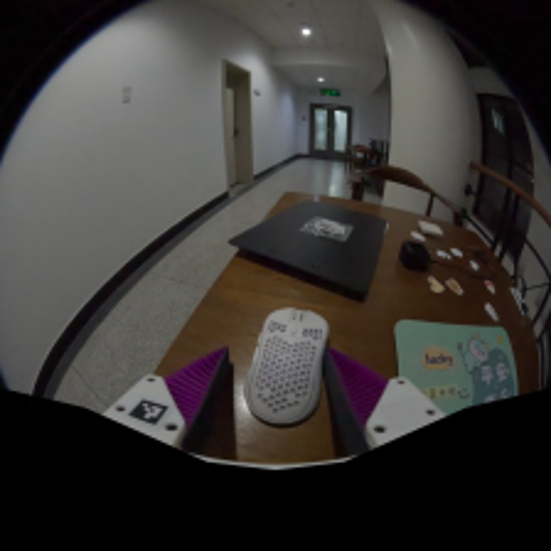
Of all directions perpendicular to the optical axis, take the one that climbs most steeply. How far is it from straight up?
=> 38°
